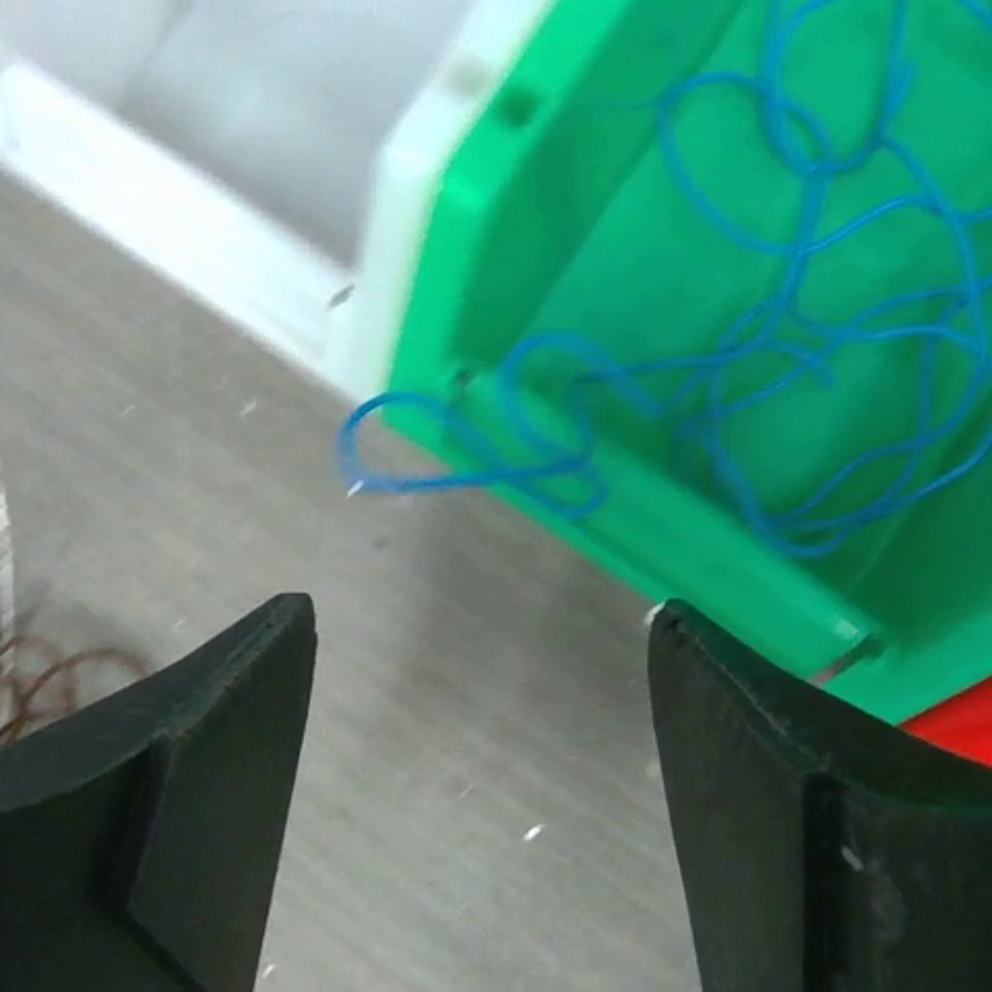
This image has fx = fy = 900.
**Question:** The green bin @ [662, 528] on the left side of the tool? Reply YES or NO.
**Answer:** NO

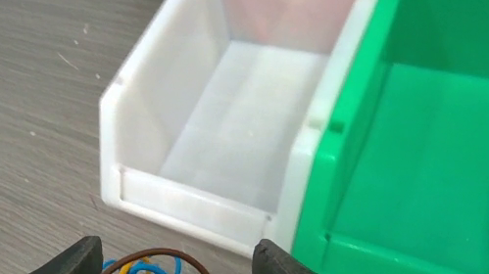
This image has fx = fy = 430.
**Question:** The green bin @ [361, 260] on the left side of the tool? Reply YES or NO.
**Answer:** NO

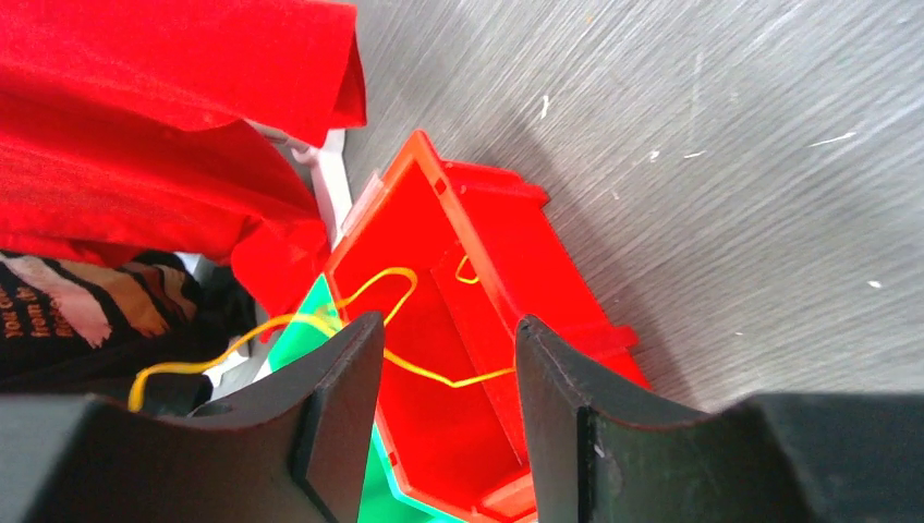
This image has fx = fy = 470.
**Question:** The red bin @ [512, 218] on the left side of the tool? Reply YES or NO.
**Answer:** NO

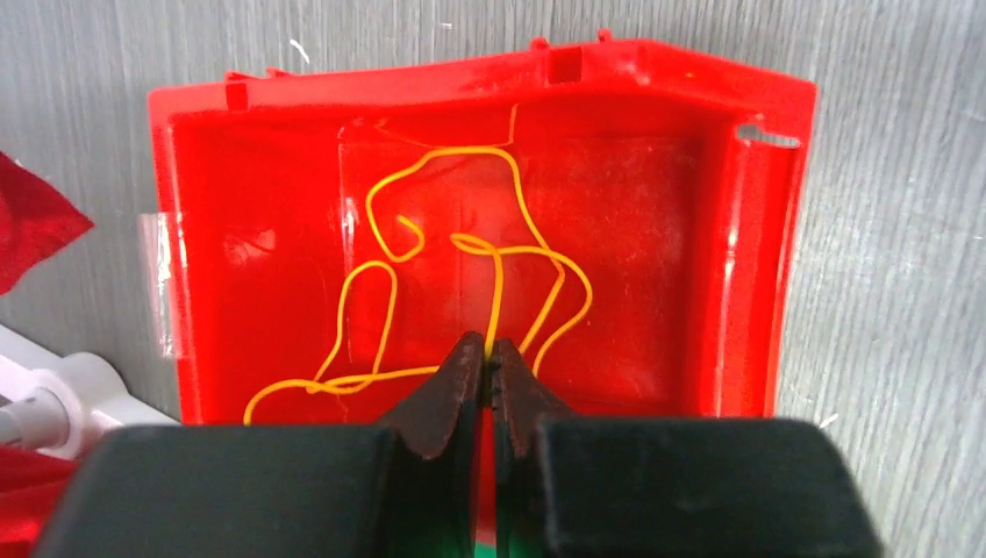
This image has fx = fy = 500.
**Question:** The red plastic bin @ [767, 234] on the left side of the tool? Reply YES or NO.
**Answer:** NO

